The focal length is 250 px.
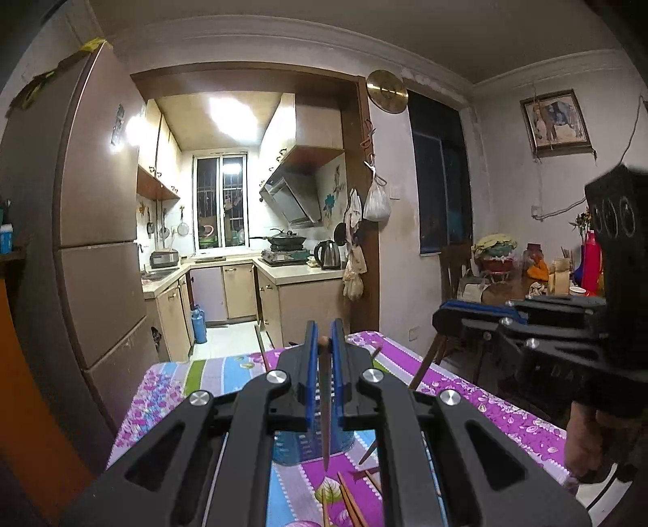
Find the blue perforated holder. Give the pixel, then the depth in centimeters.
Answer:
(300, 450), 30.7 centimeters

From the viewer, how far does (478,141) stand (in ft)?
5.96

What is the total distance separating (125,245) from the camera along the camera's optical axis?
0.77m

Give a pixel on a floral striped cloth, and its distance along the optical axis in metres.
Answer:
(486,401), 0.379 metres

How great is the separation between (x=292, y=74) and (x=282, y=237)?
1359mm

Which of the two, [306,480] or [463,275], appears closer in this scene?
[306,480]

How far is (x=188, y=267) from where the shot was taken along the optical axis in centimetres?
252.0

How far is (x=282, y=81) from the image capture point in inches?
48.82

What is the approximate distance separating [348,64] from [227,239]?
8.897ft

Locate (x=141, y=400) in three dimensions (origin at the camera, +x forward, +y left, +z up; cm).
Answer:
(41.2, 44.1, -31.6)

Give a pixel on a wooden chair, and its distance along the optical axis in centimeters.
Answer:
(454, 276), 172.7 centimeters

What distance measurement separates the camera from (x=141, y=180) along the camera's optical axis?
1632 mm

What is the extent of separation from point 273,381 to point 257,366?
0.62m

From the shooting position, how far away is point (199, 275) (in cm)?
265.4

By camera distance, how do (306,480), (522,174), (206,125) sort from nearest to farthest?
(306,480)
(522,174)
(206,125)

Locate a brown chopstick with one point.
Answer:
(324,410)

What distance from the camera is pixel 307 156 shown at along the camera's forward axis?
70.16 inches

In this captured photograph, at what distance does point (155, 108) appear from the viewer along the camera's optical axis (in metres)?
1.40

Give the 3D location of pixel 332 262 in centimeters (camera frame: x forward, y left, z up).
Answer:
(181.4, -5.3, 4.2)

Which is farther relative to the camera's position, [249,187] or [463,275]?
[249,187]

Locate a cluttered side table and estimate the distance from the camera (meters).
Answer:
[527,280], 1.307 meters

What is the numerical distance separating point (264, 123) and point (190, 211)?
150.3cm
